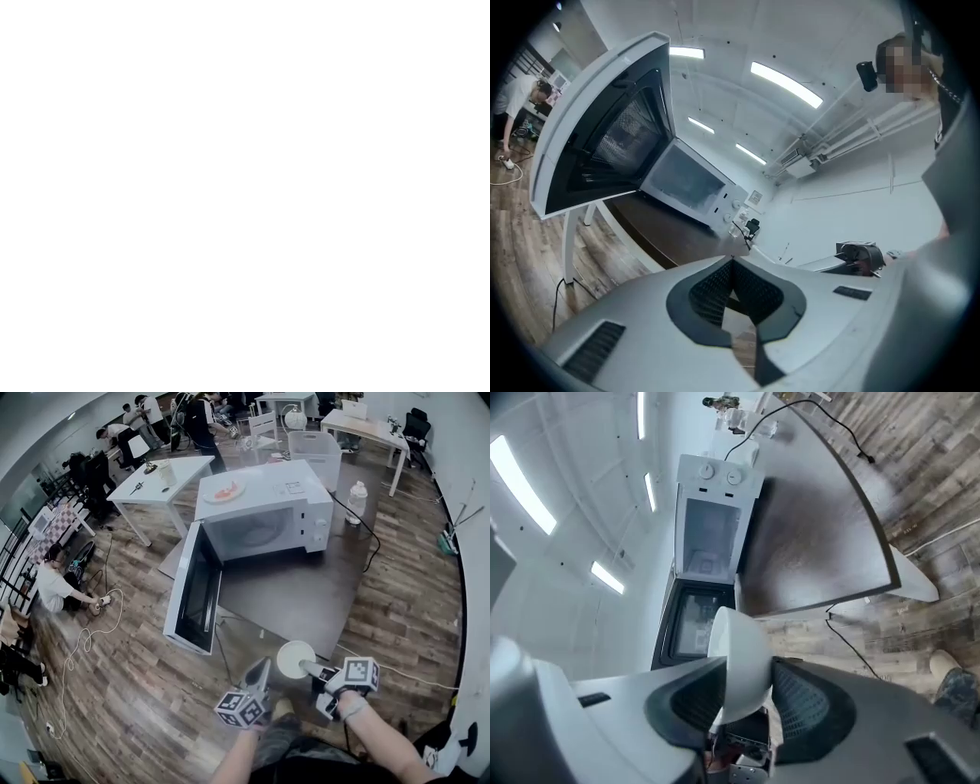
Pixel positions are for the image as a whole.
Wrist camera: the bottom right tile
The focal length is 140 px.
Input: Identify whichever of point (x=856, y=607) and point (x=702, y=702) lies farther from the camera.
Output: Point (x=856, y=607) is the more distant one.
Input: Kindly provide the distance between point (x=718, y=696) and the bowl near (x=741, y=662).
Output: Somewhere around 0.03 meters.
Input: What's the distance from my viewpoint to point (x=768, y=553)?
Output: Point (x=768, y=553) sits about 0.29 meters away.
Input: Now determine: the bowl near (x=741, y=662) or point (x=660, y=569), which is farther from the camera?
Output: Point (x=660, y=569) sits farther back.
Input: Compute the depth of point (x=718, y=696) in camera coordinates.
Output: Around 0.08 meters.
